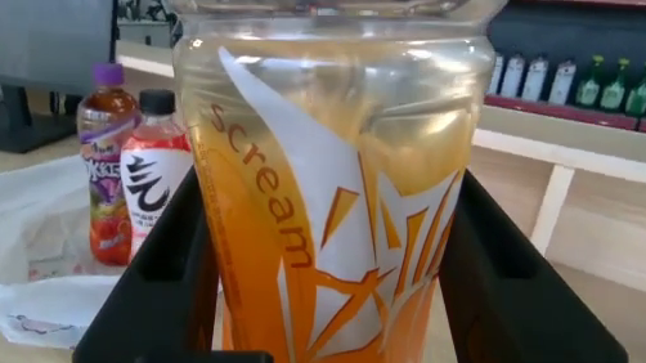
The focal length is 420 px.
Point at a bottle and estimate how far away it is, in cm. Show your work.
Location: (108, 107)
Opposite edges: (108, 65), (108, 264)
Apparent size = 264 - 65 = 199 px
True size ~ 21.4 cm
Distance = focal length * true size / apparent size = 420 * 21.4 / 199 = 45.2 cm
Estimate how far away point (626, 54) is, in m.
1.678
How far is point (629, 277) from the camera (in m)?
0.489
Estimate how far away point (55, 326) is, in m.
0.360
